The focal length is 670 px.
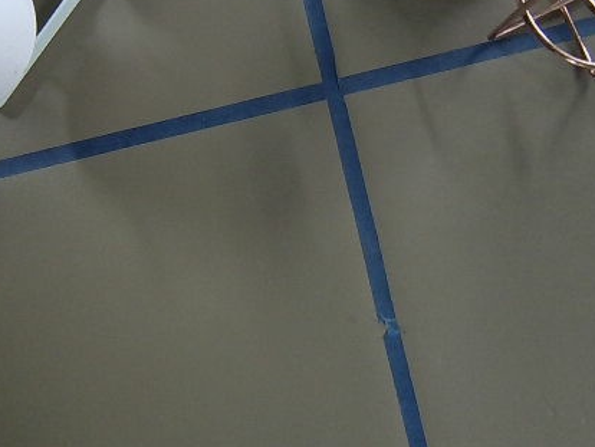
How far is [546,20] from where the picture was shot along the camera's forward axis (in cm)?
36.0

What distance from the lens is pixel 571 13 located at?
1.181 feet

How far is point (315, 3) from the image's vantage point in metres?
0.36

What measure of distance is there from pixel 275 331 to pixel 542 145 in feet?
0.59

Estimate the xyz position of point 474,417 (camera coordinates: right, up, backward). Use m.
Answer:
(0.099, -0.108, -0.379)

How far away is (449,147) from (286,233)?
0.332ft

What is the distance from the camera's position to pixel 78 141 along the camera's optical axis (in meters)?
0.37

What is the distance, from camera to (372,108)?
0.36m

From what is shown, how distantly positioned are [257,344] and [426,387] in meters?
0.10

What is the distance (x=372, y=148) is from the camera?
367 mm

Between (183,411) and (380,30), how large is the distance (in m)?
0.24

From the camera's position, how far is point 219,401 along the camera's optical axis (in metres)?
0.38

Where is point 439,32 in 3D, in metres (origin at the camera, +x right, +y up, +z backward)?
(0.077, 0.105, -0.361)

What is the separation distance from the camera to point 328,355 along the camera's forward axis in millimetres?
377

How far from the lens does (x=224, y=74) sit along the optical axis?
1.197 feet

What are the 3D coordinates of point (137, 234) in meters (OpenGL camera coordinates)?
(-0.089, -0.006, -0.373)

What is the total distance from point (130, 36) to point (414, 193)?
179mm

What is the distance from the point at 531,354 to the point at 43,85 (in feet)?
1.01
